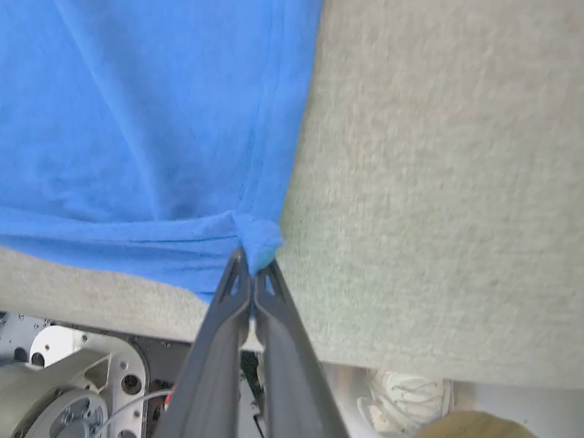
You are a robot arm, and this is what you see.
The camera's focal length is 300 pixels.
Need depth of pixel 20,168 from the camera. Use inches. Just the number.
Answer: 4.9
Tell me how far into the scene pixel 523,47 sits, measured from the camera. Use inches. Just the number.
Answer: 4.4
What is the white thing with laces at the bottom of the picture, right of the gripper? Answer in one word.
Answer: Shoe
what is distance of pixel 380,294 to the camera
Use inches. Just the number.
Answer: 5.3
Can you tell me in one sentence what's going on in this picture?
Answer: A dark two-fingered gripper is pinching the corner of a blue cloth item lying on a beige-grey surface, with some metal machinery and a white shoe visible beyond the edge.
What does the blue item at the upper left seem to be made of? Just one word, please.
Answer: Fabric
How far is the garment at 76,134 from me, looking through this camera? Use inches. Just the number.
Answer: 4.8
